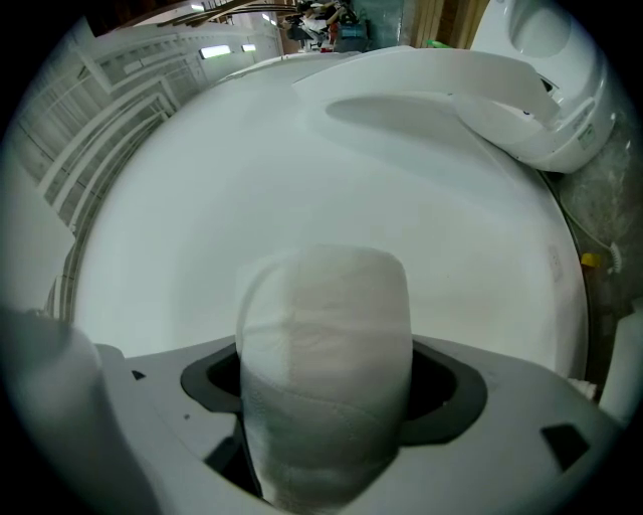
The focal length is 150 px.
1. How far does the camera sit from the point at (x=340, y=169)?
About 8.6 inches
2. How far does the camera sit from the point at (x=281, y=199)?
About 8.1 inches
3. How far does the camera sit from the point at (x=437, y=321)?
About 5.8 inches
